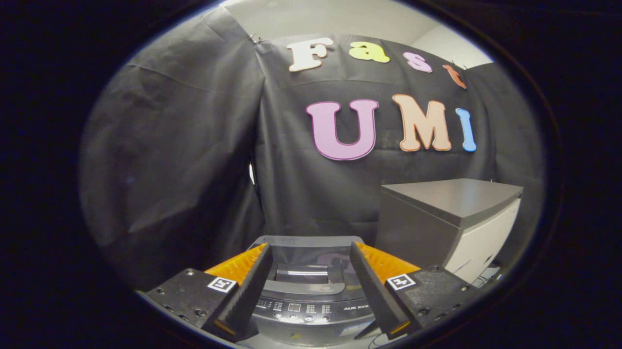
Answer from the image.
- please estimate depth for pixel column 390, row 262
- Roughly 9.3 cm from the viewpoint.
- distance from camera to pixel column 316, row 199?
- Its depth is about 64.9 cm.
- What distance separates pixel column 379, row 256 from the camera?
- Estimated at 10.7 cm.
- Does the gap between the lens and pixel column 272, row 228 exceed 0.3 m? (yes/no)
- yes
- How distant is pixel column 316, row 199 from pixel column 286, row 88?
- About 58.7 cm, straight-line.
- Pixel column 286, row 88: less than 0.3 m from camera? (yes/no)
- no
